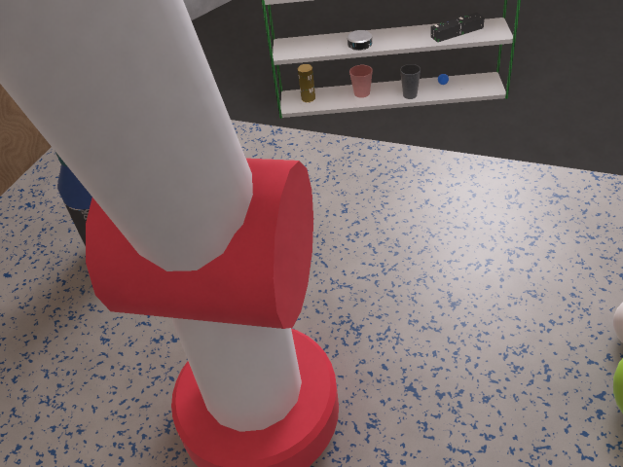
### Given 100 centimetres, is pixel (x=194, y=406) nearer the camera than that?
Yes.

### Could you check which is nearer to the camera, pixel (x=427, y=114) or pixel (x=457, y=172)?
Pixel (x=457, y=172) is nearer.

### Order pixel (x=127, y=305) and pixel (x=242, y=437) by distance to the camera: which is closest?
Pixel (x=127, y=305) is the nearer one.

